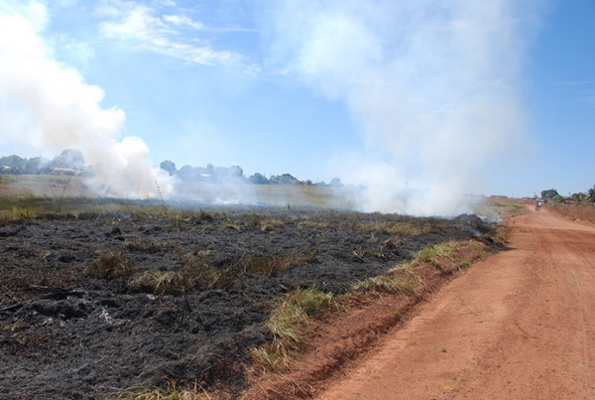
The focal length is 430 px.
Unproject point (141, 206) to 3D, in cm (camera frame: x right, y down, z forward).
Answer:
(-1056, 47, 2889)

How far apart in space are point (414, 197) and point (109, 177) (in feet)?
103

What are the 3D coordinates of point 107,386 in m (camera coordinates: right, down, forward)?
(-2.00, 1.96, 4.49)

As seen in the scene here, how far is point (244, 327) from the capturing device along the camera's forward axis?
6.57 metres

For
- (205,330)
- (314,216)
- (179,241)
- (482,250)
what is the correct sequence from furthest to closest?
(314,216) → (482,250) → (179,241) → (205,330)

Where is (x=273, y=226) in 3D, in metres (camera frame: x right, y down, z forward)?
(-1.12, 1.24, 19.77)

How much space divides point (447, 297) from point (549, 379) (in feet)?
15.2

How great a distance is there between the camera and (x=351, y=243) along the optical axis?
1519cm

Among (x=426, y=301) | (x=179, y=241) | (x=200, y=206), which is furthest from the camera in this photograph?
(x=200, y=206)

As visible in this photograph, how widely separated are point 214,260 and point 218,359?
17.1 ft

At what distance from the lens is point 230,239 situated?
14867mm

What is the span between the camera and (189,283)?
318 inches

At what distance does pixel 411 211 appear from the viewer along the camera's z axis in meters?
45.0

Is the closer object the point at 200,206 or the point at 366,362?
the point at 366,362

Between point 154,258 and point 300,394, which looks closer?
point 300,394

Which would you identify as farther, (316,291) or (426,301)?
(426,301)

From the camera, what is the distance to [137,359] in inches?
201

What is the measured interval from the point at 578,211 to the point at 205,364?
5554cm

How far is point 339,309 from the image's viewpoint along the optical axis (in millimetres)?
8047

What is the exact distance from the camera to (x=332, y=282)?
9.44m

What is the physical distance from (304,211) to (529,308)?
91.2ft

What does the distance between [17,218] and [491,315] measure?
16.5m

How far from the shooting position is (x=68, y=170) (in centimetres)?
4612
